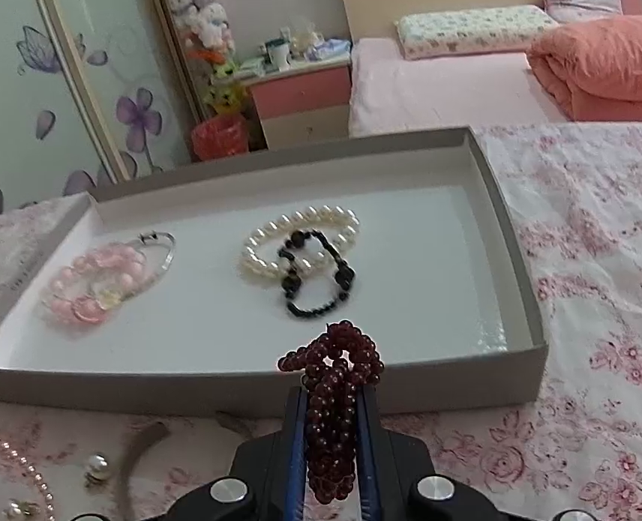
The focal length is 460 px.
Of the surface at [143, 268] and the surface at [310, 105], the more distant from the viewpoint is the surface at [310, 105].
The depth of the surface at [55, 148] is 133.7 cm.
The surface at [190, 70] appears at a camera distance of 205.8 cm.
